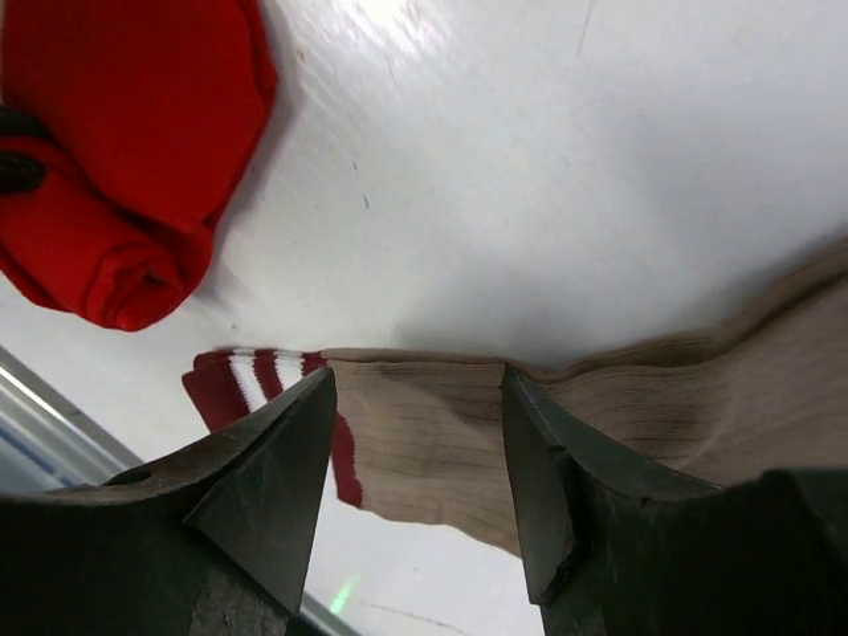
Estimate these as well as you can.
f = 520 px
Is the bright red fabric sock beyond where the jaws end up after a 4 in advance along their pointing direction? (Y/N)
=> N
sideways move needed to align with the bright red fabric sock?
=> 2.8 in to the left
